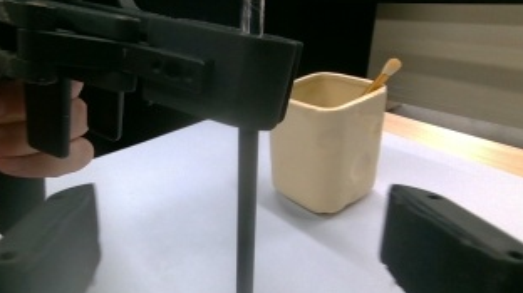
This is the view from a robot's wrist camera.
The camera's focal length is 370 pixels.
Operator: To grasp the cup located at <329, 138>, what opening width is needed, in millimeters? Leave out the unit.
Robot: 100
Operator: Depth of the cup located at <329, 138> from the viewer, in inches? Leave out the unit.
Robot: 11.7
